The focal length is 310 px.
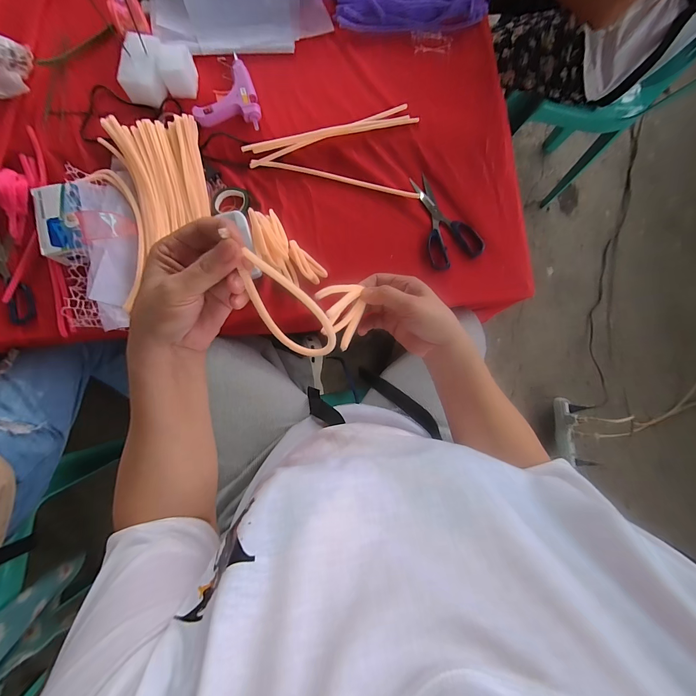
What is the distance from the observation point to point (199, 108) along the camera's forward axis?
0.506 meters

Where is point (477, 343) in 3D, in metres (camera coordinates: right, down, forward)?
(0.250, -0.008, 0.593)

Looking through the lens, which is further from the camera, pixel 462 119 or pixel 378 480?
pixel 462 119

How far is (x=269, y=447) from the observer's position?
450 mm

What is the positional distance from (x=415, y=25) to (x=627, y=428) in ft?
4.088

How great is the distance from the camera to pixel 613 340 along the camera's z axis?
3.739 feet

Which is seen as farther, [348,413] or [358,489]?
[348,413]

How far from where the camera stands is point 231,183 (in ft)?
1.742

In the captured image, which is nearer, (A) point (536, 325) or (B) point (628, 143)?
(A) point (536, 325)

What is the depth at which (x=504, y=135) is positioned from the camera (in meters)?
0.574

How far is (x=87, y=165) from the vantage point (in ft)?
1.676

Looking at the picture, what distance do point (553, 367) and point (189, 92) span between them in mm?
1282

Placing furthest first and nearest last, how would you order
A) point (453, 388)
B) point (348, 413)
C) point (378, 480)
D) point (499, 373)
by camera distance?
point (499, 373)
point (348, 413)
point (453, 388)
point (378, 480)

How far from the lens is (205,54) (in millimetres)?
522

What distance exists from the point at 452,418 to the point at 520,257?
36.7 cm

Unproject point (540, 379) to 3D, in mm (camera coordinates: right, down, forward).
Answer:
(681, 113, 1085)

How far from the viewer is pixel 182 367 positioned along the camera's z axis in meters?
0.274

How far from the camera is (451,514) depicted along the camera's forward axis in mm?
213

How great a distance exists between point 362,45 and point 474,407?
67.7 centimetres

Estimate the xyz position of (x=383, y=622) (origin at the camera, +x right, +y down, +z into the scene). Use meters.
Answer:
(0.018, 0.138, 0.155)

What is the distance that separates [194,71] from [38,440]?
2.186 ft

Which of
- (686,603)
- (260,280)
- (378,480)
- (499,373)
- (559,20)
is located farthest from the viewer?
(499,373)

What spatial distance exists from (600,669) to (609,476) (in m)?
1.264
